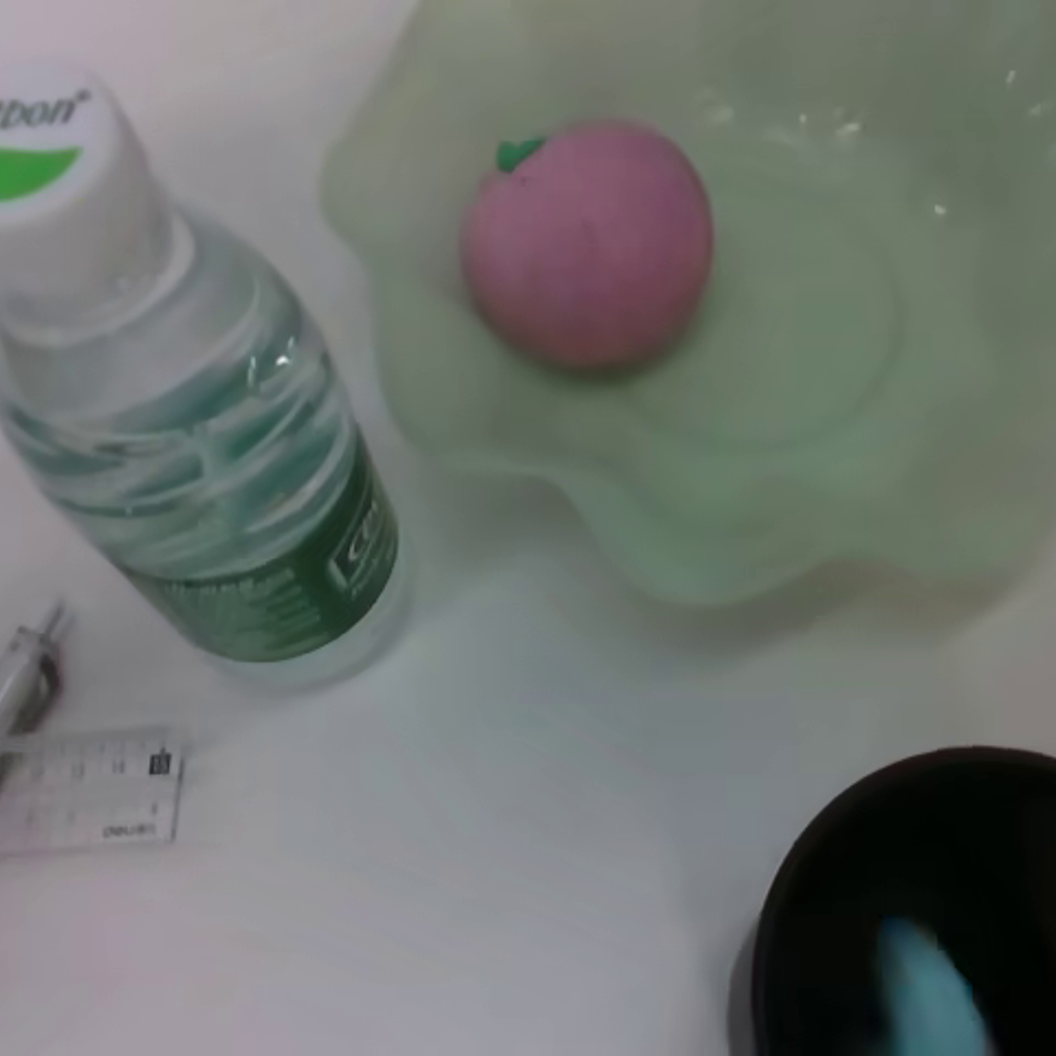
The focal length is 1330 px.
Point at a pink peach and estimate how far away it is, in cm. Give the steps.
Position in the image: (590, 238)
Endpoints: (485, 318), (702, 187)
Size in pixels = sqrt((702 - 485)^2 + (318 - 187)^2) = 253 px
Actual size: about 6.5 cm
Depth = focal length * actual size / size in pixels = 1330 * 6.5 / 253 = 34.2 cm
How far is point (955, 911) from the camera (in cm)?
27.0
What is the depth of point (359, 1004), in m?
0.310
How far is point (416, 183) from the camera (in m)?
0.351
